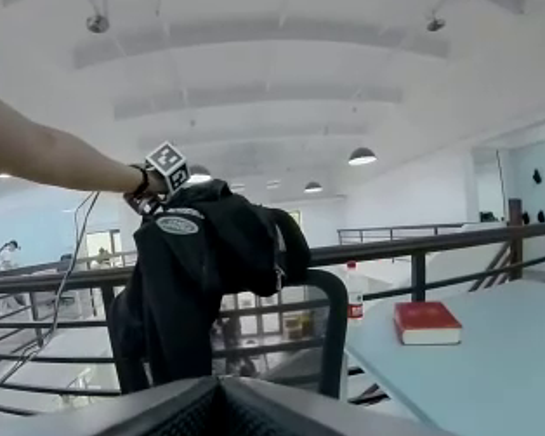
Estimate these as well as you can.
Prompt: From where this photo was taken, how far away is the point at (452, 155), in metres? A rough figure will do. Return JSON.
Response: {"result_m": 4.3}

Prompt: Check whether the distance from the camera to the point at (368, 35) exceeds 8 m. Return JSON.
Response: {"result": false}

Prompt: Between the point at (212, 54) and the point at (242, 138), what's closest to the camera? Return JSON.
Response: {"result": "point at (212, 54)"}

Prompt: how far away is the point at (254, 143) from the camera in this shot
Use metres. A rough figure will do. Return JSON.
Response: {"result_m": 6.3}

